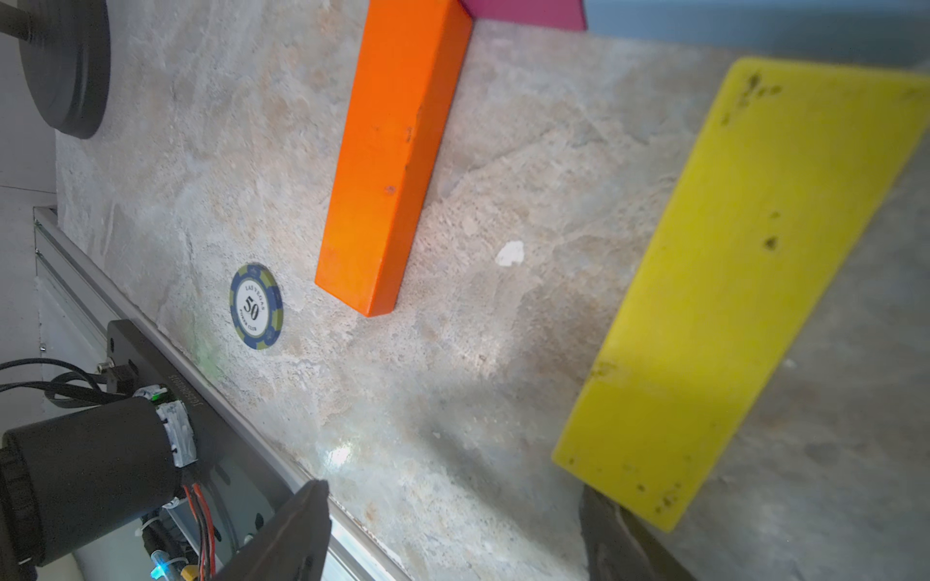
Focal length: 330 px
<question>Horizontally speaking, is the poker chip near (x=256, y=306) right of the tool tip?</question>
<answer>Nope</answer>
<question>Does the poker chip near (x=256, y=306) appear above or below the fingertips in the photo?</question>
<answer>In the photo, the poker chip near (x=256, y=306) is above the fingertips.</answer>
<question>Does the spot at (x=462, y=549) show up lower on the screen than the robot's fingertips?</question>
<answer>Yep.</answer>
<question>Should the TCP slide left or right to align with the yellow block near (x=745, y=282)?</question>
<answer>Easy: right.</answer>
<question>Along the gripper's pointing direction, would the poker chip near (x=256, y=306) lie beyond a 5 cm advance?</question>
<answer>Yep</answer>
